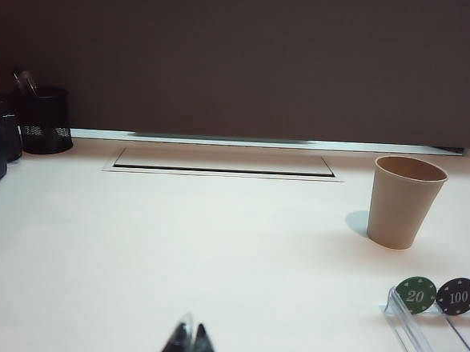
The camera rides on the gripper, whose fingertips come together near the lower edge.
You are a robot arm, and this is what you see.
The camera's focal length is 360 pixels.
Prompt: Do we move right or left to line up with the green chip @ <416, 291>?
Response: right

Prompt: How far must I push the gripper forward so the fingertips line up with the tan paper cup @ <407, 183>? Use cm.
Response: about 27.8 centimeters

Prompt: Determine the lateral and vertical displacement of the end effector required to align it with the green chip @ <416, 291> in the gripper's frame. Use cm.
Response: right 17.6 centimeters, down 15.3 centimeters

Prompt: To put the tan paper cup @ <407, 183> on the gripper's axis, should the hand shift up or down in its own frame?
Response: down

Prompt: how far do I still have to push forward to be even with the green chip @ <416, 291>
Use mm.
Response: about 177 millimeters

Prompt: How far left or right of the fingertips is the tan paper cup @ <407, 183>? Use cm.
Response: right 19.8 centimeters

